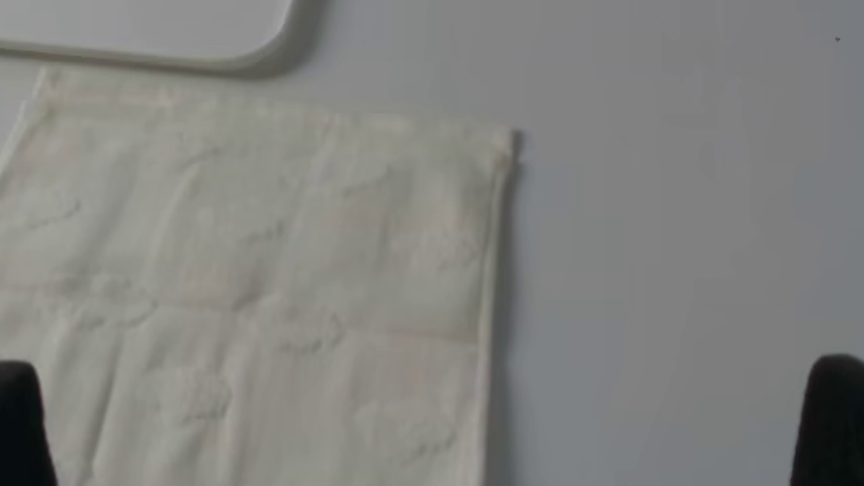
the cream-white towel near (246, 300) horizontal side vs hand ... Left.
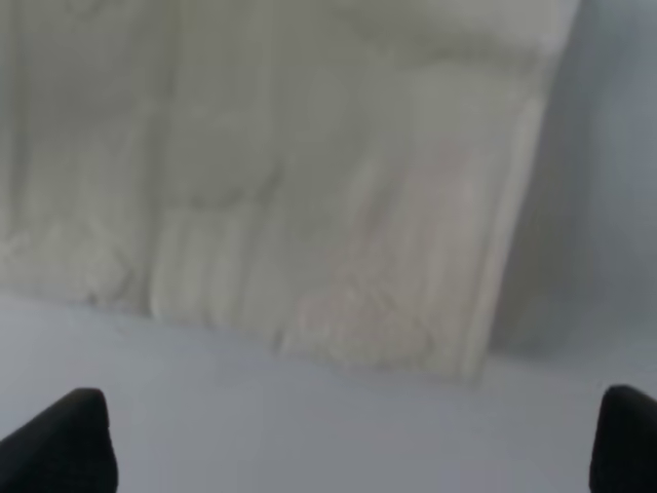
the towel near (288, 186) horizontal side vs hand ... Left.
